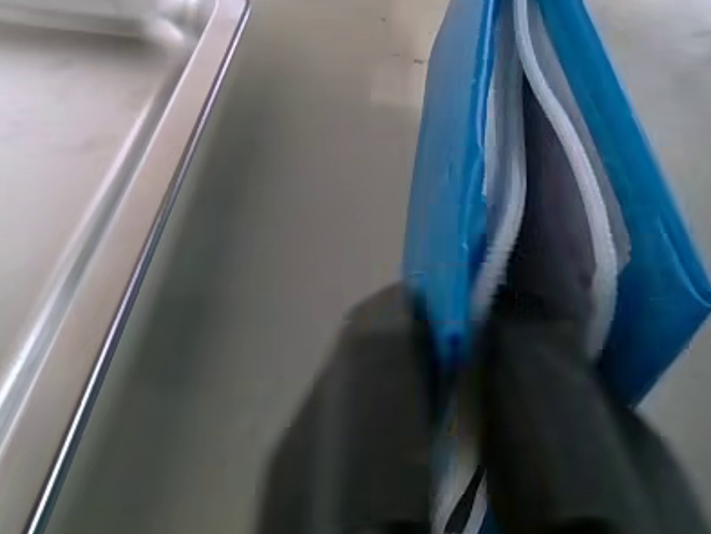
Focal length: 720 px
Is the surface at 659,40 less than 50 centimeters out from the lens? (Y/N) Y
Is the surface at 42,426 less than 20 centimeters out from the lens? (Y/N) Y
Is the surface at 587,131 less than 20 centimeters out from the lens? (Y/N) Y
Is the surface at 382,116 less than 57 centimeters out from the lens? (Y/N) Y
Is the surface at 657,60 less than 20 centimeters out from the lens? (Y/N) N
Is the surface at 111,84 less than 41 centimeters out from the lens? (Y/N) Y
